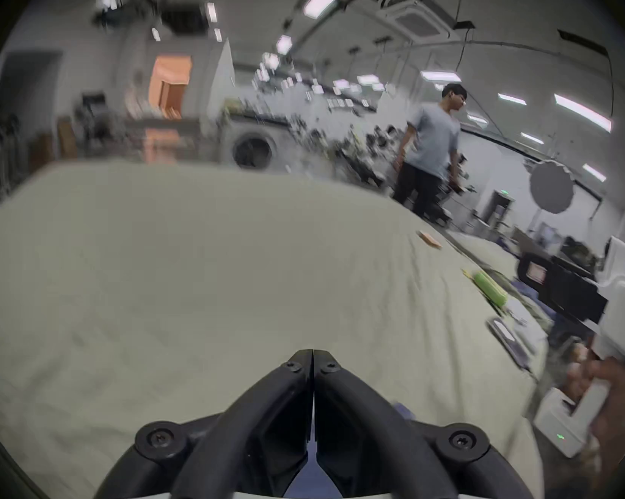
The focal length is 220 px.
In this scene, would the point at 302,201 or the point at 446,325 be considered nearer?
the point at 446,325

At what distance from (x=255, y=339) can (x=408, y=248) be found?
0.58 m

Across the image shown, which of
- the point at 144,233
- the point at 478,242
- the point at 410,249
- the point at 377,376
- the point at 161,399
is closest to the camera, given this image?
the point at 161,399

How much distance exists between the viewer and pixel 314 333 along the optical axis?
29.3 centimetres

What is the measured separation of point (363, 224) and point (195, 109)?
6.75 meters

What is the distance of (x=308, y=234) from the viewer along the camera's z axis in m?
0.54

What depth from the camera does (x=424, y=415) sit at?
0.21 metres

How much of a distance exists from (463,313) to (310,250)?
0.41m

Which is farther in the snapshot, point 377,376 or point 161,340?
point 377,376

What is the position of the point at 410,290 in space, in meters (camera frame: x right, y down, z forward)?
(0.224, 0.093, 0.452)

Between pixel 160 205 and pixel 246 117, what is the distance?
1.59m

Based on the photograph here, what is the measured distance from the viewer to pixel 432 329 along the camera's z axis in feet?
1.18

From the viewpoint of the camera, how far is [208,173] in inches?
29.47

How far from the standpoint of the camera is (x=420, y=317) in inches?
14.99

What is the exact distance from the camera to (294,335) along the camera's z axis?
0.28 meters

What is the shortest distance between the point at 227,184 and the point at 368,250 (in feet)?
1.70

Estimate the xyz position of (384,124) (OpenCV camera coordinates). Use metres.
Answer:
(2.351, -4.132, 6.072)

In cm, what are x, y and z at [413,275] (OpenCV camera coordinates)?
(26.3, 6.5, 51.8)

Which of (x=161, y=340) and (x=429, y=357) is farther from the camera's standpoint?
(x=429, y=357)

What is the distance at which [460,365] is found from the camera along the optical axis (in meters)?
0.29

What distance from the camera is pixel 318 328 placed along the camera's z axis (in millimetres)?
303

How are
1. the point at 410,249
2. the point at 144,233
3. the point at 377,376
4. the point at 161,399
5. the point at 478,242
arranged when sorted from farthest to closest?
the point at 478,242, the point at 410,249, the point at 144,233, the point at 377,376, the point at 161,399

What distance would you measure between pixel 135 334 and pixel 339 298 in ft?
1.06
